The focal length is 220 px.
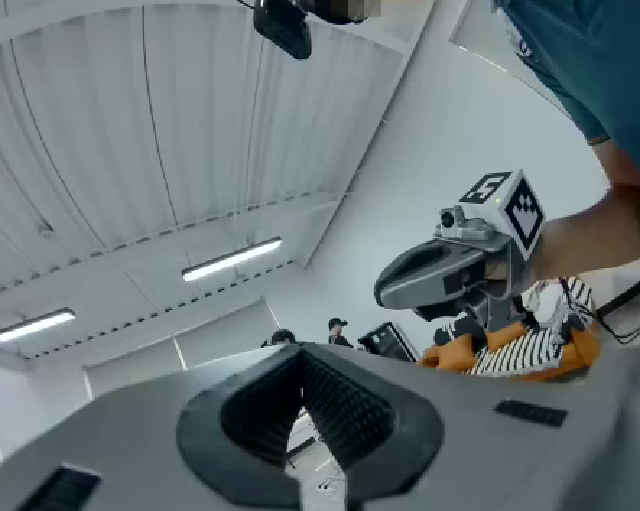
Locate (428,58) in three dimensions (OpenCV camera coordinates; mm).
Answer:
(1035, -1742, 1442)

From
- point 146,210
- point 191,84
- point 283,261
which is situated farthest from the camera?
point 283,261

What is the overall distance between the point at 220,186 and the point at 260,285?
2298 mm

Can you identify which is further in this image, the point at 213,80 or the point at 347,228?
the point at 347,228

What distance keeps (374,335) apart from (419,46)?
3393mm

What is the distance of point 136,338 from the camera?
2556 mm

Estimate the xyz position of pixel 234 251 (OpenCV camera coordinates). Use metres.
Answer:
(-0.873, -0.028, 2.138)

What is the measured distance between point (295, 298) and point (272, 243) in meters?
1.784

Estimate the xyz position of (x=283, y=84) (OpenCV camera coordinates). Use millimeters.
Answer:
(-238, -1237, 1291)

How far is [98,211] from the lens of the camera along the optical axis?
113.2 centimetres

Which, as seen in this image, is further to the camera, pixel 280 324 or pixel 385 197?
pixel 280 324

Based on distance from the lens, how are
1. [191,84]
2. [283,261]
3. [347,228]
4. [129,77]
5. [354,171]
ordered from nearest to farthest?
[129,77], [191,84], [354,171], [347,228], [283,261]

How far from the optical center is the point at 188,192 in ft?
5.132

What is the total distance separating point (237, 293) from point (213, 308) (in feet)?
1.539

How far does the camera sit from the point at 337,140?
213.2cm

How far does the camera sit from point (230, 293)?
135.68 inches

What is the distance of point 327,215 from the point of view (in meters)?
3.031

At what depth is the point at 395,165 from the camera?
7.232ft

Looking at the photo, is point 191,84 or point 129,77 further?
point 191,84

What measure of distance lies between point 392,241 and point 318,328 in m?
2.050

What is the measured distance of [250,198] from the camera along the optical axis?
208.6 centimetres

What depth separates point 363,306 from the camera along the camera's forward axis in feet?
11.170

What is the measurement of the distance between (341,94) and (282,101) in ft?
1.976
